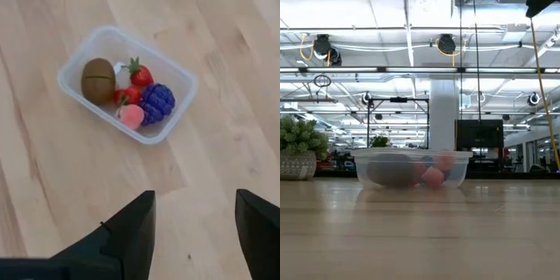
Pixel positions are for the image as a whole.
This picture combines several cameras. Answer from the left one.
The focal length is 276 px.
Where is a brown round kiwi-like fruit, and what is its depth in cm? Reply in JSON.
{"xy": [98, 80], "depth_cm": 37.6}
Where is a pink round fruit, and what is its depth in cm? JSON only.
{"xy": [131, 114], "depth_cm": 36.4}
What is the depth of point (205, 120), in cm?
42.1
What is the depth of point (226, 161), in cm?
40.6
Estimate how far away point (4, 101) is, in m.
0.42
